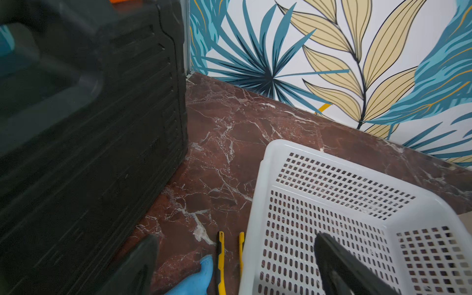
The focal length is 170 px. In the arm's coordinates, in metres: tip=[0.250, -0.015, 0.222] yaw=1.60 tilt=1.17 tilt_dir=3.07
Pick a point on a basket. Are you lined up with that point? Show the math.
Basket: at (397, 226)
Spot straight below the gripper: (204, 272)
Gap right in the picture: about 0.386 m
Gap up in the picture: about 0.078 m
Picture right, in the arm's axes = (cos(yaw), sin(yaw)) = (cos(1.60), sin(1.60)) = (-0.029, 1.000)
Picture up, in the arm's axes = (-sin(yaw), cos(yaw)) = (-1.000, -0.029)
Move = gap right * picture right + gap up * picture up = 0.386 * (-0.029, 1.000) + 0.078 * (-1.000, -0.029) = (-0.089, 0.384) m
New position = tip + move = (0.250, -0.015) + (-0.089, 0.384) = (0.161, 0.369) m
Length of the move = sqrt((-0.089)^2 + 0.384^2) = 0.394 m
Lined up (within 0.02 m)? 0.394 >= 0.02, so no
